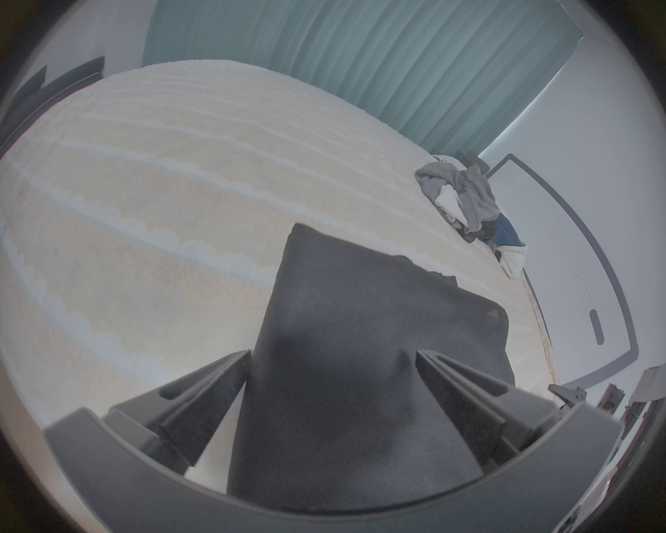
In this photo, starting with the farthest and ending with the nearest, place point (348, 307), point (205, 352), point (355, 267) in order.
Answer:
point (355, 267), point (348, 307), point (205, 352)

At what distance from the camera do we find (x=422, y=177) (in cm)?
41.7

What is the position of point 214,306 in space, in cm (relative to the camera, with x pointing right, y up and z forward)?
(-6.9, -2.3, 9.4)

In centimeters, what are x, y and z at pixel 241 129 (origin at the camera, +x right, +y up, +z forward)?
(-12.5, 19.0, 19.7)

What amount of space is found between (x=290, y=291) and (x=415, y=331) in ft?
0.347

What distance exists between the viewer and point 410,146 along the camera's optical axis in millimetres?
777

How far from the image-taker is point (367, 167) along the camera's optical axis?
301 millimetres

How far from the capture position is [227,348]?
0.086 metres

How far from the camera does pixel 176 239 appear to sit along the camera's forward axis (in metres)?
0.099

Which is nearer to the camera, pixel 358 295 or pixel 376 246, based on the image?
pixel 358 295

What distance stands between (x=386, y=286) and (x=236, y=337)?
0.379 ft

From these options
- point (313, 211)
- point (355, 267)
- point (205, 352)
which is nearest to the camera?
point (205, 352)

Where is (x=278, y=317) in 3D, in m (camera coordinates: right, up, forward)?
(-0.031, -0.030, 0.103)

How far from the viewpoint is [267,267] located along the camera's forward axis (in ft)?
0.402

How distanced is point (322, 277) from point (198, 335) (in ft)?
0.279

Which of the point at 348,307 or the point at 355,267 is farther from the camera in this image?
the point at 355,267

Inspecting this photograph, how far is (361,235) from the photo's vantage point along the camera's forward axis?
18.8cm

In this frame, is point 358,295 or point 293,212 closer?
point 358,295

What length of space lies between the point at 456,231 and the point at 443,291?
0.277 meters

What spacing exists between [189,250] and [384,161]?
1.362ft

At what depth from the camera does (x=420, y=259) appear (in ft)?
0.719

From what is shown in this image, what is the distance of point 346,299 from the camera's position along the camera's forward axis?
125 mm

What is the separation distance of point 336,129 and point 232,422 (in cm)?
50.7
